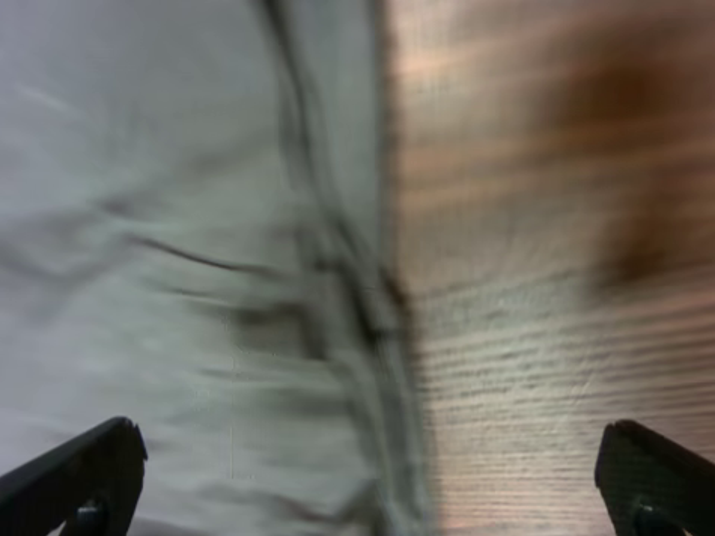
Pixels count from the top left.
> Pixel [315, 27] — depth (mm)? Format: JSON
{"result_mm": 109}
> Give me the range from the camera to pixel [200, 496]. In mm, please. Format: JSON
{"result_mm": 204}
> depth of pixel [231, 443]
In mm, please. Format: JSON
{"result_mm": 183}
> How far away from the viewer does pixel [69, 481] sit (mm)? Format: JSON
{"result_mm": 74}
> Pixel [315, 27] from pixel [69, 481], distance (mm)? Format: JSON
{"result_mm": 99}
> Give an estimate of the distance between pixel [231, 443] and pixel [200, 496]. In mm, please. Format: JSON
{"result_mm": 41}
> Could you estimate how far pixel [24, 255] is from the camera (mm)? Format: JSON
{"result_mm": 171}
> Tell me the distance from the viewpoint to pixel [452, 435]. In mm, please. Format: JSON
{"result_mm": 150}
